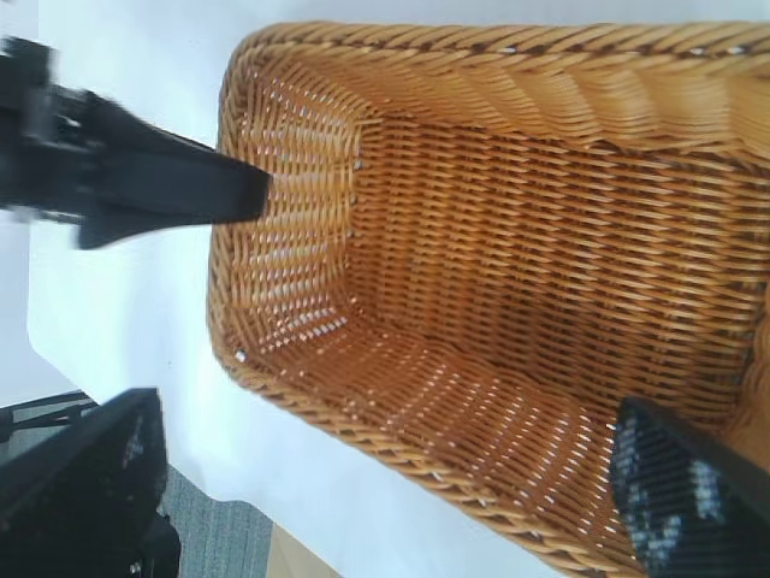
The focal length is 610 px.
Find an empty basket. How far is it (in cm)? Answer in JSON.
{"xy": [542, 241], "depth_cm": 30.4}
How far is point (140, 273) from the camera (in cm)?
52.1
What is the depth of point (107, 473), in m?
0.10
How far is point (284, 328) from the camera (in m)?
0.36
